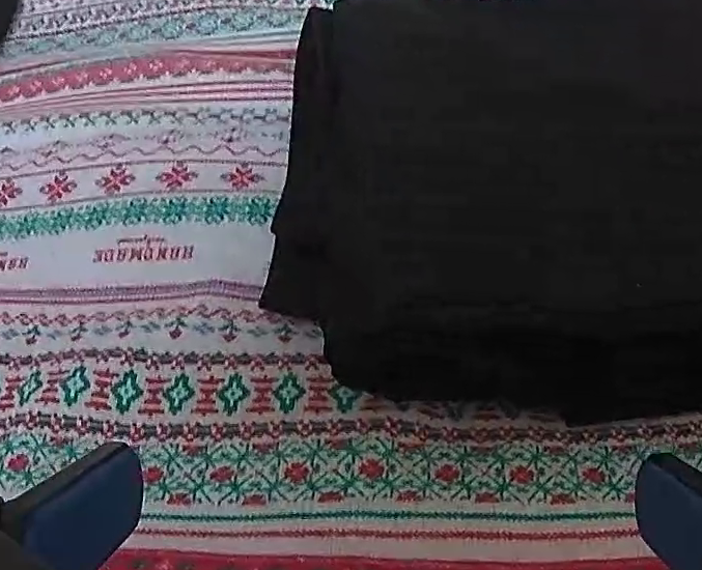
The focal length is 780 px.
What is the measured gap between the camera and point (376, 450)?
22.3cm

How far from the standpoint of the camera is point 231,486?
8.52 inches

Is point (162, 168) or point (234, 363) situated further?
point (162, 168)

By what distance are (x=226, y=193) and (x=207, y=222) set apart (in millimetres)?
19

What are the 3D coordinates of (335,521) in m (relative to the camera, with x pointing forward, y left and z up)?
(0.207, 0.005, -0.065)

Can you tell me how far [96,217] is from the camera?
306 millimetres

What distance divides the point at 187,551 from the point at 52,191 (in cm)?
18.6

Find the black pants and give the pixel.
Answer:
(604,190)

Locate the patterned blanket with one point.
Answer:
[121,231]

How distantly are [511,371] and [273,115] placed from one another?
19.2 centimetres

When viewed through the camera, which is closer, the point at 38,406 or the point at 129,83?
the point at 38,406

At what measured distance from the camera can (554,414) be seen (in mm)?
230

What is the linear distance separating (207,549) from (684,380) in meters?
0.149

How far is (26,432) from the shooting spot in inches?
9.12

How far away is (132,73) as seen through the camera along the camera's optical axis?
0.389 metres

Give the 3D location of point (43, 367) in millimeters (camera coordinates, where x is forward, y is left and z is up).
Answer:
(250, 105, -28)

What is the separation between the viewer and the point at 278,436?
22.8cm

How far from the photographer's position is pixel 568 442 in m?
0.222
